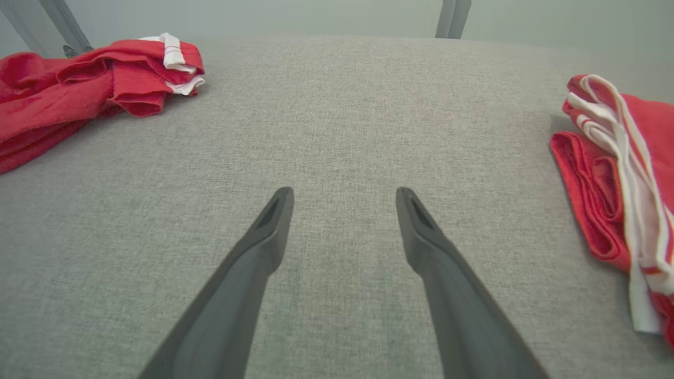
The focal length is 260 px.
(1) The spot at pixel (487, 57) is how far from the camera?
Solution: Along the camera's viewing axis, the spot at pixel (487, 57) is 28.8 cm out.
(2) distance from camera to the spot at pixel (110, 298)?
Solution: The spot at pixel (110, 298) lies at roughly 12.9 cm from the camera.
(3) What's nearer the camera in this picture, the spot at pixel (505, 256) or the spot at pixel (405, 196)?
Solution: The spot at pixel (505, 256) and the spot at pixel (405, 196) differ in depth, and the closer of them is the spot at pixel (405, 196).
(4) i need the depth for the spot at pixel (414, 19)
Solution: The z-distance from the camera to the spot at pixel (414, 19) is 62.6 cm.
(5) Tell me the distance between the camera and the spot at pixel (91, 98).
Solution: The camera sees the spot at pixel (91, 98) at a depth of 20.0 cm.
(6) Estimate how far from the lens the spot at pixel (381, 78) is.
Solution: In this image, the depth of the spot at pixel (381, 78) is roughly 25.8 cm.
